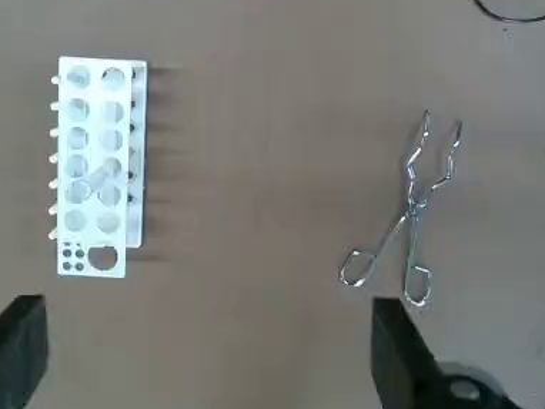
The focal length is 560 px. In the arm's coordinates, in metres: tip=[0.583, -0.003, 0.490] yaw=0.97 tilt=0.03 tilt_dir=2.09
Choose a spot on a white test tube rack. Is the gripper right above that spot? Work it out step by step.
White test tube rack: at (100, 168)
Going straight down, the gripper lands at: (236, 129)
Error right in the image ~ -0.134 m
Error up in the image ~ -0.030 m
Image right, in the arm's axes = (cos(yaw), sin(yaw)) = (cos(0.97), sin(0.97)) = (0.565, 0.825)
Image up, in the arm's axes = (-sin(yaw), cos(yaw)) = (-0.825, 0.565)
Move = error right * image right + error up * image up = -0.134 * (0.565, 0.825) + (-0.030) * (-0.825, 0.565) = (-0.051, -0.128) m
Goal = tip + move = (0.583, -0.003) + (-0.051, -0.128) = (0.532, -0.131) m
Distance to move = sqrt((-0.051)**2 + (-0.128)**2) = 0.138 m
Lined up (within 0.02 m)? 0.138 >= 0.02, so no
